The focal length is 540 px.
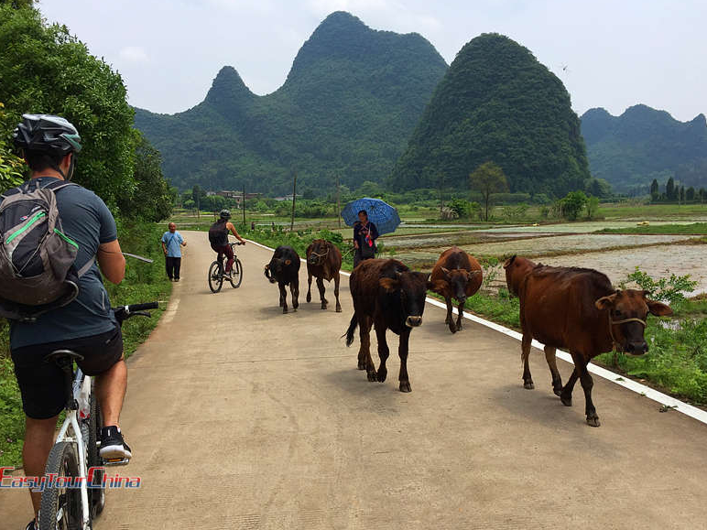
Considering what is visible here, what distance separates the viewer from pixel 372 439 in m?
4.43

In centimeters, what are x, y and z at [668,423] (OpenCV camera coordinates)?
(272, 137, 456)

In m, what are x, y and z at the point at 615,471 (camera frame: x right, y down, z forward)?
(1.86, 1.47, 3.76)

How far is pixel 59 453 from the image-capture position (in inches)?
101

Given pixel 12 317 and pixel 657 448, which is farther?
pixel 657 448

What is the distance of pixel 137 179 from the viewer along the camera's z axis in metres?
34.9

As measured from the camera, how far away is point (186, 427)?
15.8 ft

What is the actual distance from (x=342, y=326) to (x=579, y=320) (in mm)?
4770

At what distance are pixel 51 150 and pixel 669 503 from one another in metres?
4.05

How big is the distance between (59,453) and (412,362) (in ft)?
15.3

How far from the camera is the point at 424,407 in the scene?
5114 mm

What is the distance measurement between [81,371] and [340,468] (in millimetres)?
1910

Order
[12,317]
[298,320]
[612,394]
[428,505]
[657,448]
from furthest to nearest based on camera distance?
[298,320] → [612,394] → [657,448] → [428,505] → [12,317]

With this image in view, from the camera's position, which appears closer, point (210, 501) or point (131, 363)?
point (210, 501)

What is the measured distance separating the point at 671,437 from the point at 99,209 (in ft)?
14.7

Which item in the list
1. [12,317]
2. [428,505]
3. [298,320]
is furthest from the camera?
[298,320]

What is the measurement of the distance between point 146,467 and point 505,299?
8.23 meters

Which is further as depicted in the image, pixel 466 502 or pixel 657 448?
pixel 657 448

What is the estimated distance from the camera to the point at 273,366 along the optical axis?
667cm

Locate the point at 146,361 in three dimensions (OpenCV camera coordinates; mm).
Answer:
(-2706, 1262, 7178)

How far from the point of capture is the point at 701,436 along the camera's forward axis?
4.28m

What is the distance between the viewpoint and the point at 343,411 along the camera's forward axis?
5106 millimetres

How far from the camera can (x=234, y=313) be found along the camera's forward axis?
1048 cm
